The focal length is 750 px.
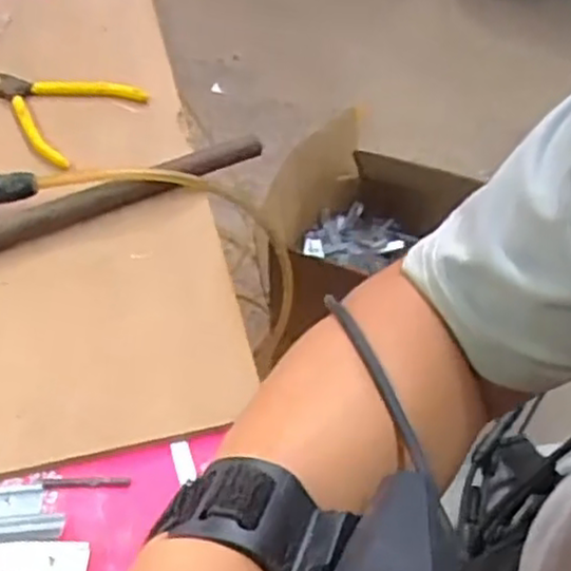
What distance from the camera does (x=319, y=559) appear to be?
0.763 feet

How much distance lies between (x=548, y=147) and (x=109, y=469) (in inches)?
11.76

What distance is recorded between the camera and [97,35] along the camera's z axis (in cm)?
69.8

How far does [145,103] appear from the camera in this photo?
0.648 metres

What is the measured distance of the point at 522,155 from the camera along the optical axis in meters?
0.316

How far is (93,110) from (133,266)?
19.4 cm

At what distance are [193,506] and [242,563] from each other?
2.7 centimetres

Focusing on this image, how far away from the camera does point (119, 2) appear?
2.351 ft

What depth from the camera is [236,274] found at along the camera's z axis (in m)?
1.378

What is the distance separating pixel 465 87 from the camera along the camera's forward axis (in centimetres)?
174.6

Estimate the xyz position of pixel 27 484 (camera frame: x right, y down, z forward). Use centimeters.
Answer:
(-15.1, 11.7, 43.0)

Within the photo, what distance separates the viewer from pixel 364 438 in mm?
283

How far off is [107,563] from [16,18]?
53.6 cm

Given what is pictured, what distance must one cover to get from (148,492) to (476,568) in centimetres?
19.7

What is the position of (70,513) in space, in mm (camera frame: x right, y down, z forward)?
(-124, 131, 423)

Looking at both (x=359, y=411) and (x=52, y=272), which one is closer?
(x=359, y=411)

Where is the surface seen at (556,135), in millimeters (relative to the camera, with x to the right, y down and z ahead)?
(106, -59, 305)

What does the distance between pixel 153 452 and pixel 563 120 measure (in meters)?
0.289

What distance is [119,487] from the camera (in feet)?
1.427
